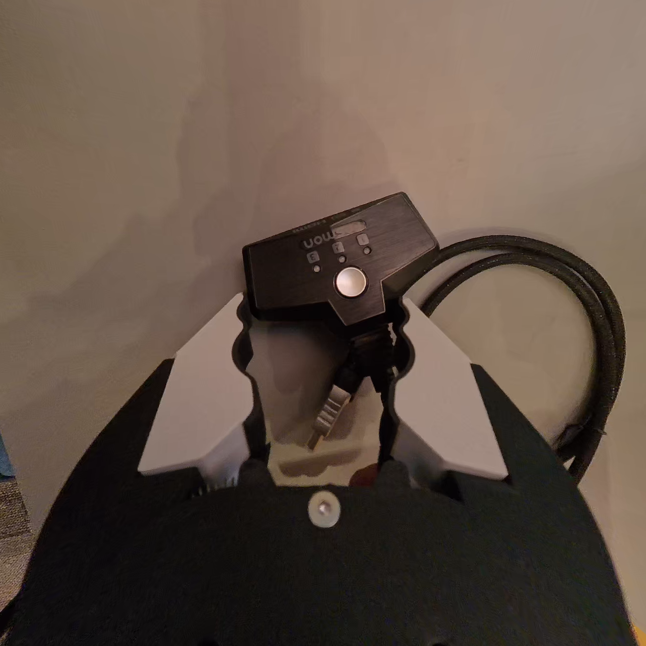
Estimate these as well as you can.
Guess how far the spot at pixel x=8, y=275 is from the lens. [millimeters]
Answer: 139 mm
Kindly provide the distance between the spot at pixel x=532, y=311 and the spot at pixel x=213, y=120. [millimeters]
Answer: 213 mm
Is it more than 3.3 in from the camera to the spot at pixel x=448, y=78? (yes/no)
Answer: Yes
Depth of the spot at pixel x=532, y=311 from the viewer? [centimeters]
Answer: 16.8 cm
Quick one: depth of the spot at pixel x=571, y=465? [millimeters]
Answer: 179 mm
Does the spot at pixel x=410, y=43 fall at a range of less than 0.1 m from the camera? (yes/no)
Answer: No
